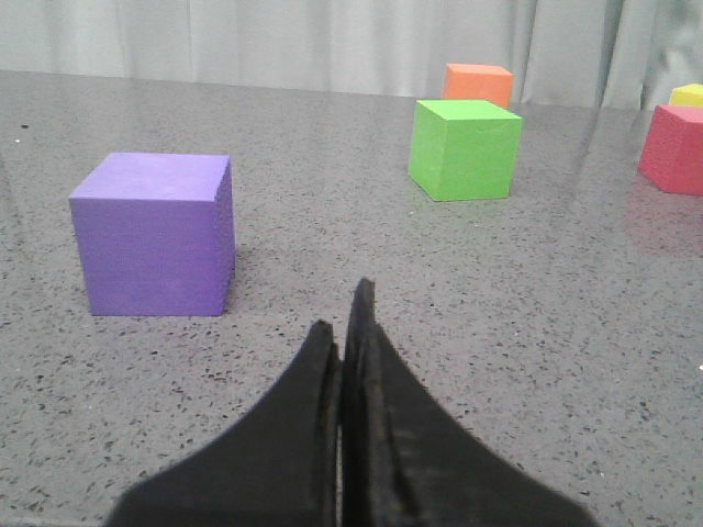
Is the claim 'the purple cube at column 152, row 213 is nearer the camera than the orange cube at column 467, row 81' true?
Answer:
yes
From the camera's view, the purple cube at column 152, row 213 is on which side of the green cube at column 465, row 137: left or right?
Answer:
left
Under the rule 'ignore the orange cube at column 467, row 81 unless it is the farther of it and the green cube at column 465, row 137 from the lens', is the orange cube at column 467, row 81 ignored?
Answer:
no
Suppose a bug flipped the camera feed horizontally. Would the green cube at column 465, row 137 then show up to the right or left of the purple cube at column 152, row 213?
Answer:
left
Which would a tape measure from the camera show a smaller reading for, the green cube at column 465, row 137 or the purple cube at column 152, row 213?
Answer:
the purple cube
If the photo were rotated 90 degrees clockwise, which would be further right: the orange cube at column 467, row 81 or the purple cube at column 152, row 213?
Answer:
the orange cube
